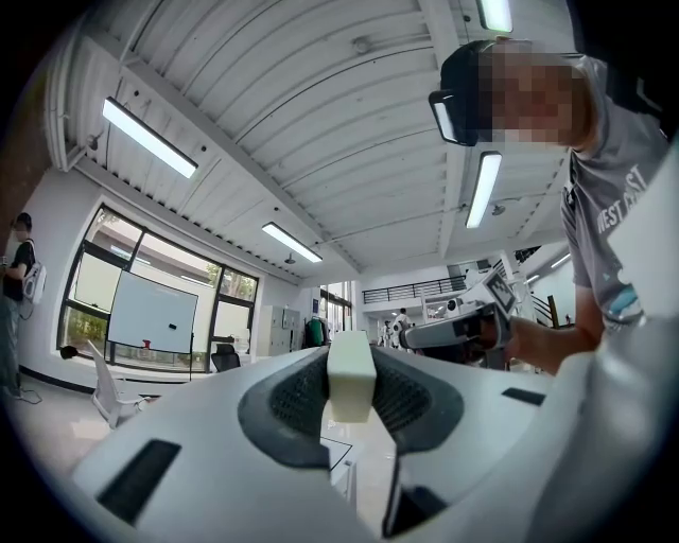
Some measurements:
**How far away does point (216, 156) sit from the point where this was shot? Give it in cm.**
The camera is 124.0cm from point (216, 156).

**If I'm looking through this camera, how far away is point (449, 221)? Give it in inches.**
The depth is 82.9in.

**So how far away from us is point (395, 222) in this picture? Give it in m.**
Around 2.339m.

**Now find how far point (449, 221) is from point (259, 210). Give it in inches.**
Close to 110.0in.

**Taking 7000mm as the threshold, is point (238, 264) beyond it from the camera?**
No.

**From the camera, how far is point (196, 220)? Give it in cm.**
It's 211.2cm away.

